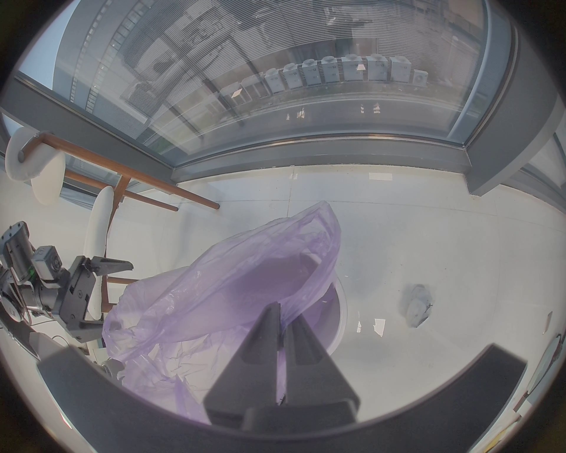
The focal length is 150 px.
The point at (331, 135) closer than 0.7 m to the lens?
Yes
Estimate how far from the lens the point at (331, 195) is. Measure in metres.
Looks like 0.454 m.
